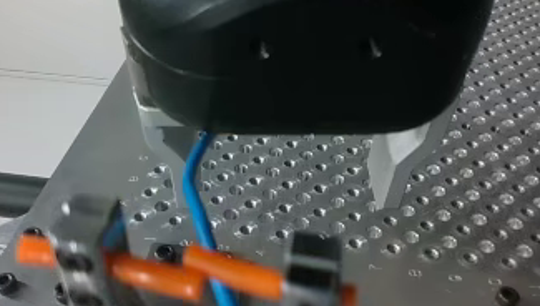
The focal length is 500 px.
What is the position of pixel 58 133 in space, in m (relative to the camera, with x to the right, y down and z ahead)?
(-0.593, -0.054, 1.400)

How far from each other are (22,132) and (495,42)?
1.291 m

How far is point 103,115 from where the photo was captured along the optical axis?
34.9cm

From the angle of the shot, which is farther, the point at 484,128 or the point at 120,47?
the point at 120,47

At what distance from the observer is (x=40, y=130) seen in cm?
140.4

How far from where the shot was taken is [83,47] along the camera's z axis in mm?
1495

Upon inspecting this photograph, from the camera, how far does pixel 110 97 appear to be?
1.203ft

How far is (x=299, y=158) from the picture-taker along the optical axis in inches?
12.88

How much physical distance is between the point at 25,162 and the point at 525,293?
1.305m

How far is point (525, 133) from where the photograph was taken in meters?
0.365

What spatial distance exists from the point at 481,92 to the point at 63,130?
125.5 centimetres

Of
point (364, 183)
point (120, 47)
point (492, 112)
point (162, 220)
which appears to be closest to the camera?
point (162, 220)

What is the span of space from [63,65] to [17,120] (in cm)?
22.8

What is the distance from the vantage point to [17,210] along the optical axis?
0.328 m

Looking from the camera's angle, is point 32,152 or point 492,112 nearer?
point 492,112

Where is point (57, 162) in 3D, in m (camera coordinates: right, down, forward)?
(-0.562, 0.024, 1.313)

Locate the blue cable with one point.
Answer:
(188, 182)

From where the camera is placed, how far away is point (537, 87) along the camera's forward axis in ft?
1.347
